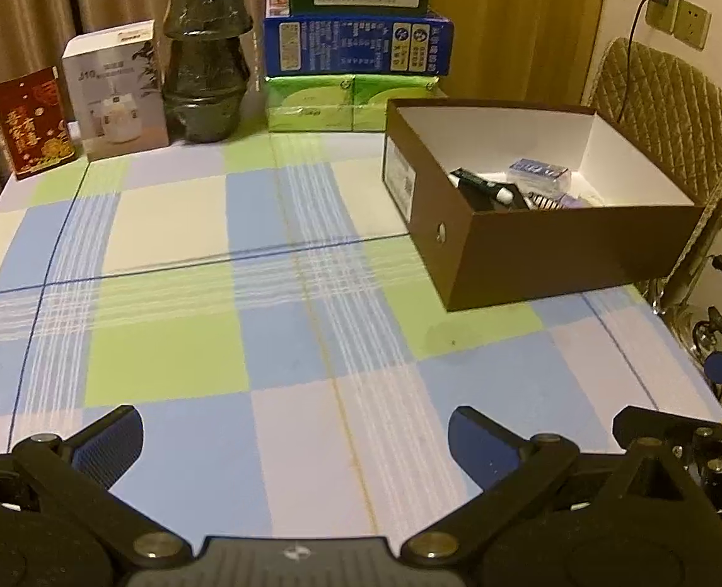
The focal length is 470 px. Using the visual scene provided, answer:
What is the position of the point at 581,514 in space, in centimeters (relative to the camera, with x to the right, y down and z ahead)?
(3.6, 3.5, 6.5)

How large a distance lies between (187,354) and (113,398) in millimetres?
76

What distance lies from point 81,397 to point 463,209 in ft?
1.176

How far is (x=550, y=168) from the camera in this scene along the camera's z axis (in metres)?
0.584

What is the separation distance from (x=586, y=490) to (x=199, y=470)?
29.7cm

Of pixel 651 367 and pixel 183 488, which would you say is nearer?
pixel 183 488

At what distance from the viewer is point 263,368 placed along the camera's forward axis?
1.274 ft

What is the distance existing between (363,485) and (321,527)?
0.044 metres

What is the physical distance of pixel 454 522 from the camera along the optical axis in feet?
0.223

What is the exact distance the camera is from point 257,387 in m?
0.375

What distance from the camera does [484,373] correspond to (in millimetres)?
404

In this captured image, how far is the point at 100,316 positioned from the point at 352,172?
14.35 inches

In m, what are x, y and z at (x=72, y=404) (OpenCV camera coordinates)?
(-0.239, 0.094, 0.338)

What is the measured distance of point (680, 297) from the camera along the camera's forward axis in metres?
0.746

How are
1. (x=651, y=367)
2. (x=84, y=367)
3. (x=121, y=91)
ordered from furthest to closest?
1. (x=121, y=91)
2. (x=651, y=367)
3. (x=84, y=367)

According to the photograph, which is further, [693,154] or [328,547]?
[693,154]

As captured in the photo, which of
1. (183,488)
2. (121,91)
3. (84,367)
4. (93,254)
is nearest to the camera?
(183,488)

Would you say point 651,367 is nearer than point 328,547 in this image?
No

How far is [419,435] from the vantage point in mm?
356

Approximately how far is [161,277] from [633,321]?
0.509 metres

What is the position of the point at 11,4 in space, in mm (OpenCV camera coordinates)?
(-1039, -918, 957)

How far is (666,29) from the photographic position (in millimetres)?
729

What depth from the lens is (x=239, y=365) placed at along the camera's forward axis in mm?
389
